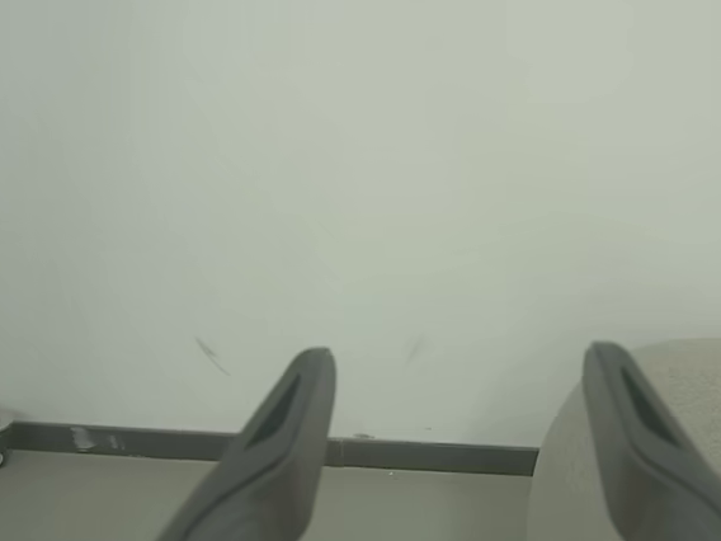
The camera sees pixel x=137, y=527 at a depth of 789 mm.
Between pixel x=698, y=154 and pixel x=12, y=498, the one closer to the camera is pixel x=698, y=154.
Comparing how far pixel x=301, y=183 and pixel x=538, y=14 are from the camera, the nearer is pixel x=538, y=14.
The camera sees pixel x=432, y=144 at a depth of 695 mm.
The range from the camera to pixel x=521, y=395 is 791 mm.
